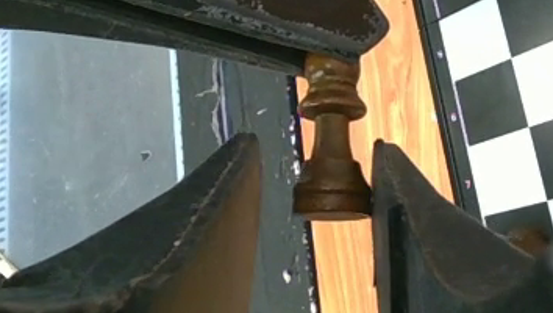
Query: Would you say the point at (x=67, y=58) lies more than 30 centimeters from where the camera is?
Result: Yes
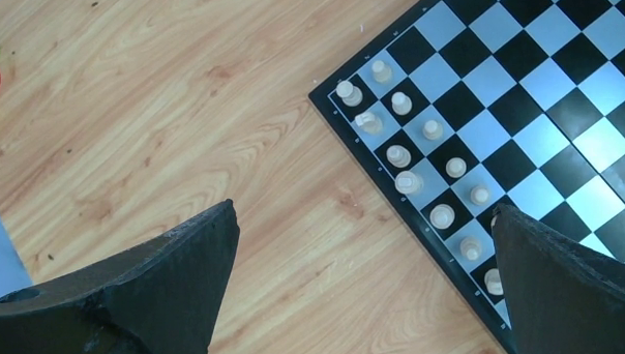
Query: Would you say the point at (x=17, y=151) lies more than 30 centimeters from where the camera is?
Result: Yes
